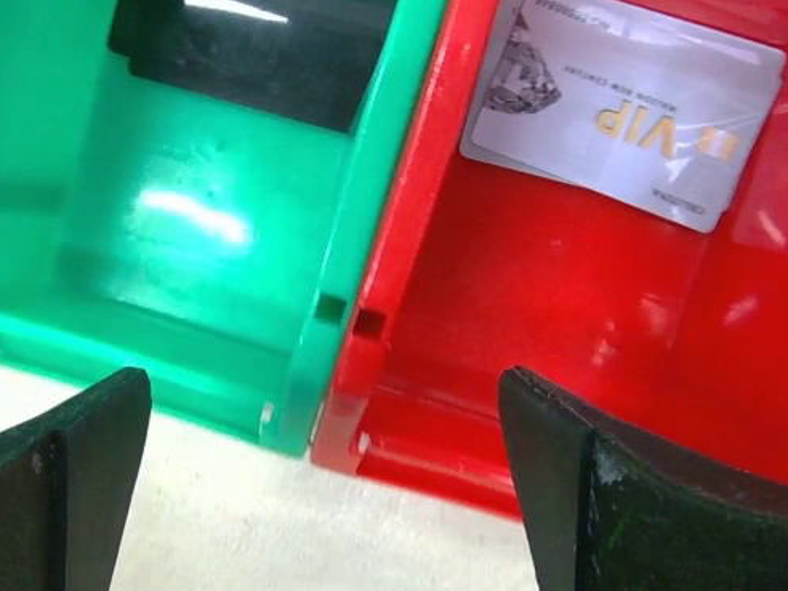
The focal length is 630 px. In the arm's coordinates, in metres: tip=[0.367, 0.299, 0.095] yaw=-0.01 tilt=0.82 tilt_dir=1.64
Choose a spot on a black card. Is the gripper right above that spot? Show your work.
Black card: pixel (255, 10)
Where the gripper would land: (325, 376)
Gap right in the image ≈ -0.028 m
Gap up in the image ≈ 0.113 m
Image right, in the arm's axes = (cos(yaw), sin(yaw)) = (cos(-0.01), sin(-0.01)) = (1.000, -0.010)
Image up, in the arm's axes = (-sin(yaw), cos(yaw)) = (0.010, 1.000)
Move = gap right × image right + gap up × image up = -0.028 × (1.000, -0.010) + 0.113 × (0.010, 1.000) = (-0.027, 0.113) m
New position = tip + move = (0.367, 0.299) + (-0.027, 0.113) = (0.340, 0.412) m
Distance to move = √((-0.027)² + 0.113²) = 0.116 m
Lined up (within 0.02 m)? 0.116 ≥ 0.02, so no
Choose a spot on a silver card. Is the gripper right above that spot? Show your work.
Silver card: pixel (622, 100)
Where the gripper would land: (325, 376)
Gap right in the image ≈ 0.092 m
Gap up in the image ≈ 0.081 m
Image right, in the arm's axes = (cos(yaw), sin(yaw)) = (cos(-0.01), sin(-0.01)) = (1.000, -0.010)
Image up, in the arm's axes = (-sin(yaw), cos(yaw)) = (0.010, 1.000)
Move = gap right × image right + gap up × image up = 0.092 × (1.000, -0.010) + 0.081 × (0.010, 1.000) = (0.093, 0.080) m
New position = tip + move = (0.367, 0.299) + (0.093, 0.080) = (0.460, 0.379) m
Distance to move = √(0.093² + 0.080²) = 0.123 m
Lined up (within 0.02 m)? 0.123 ≥ 0.02, so no
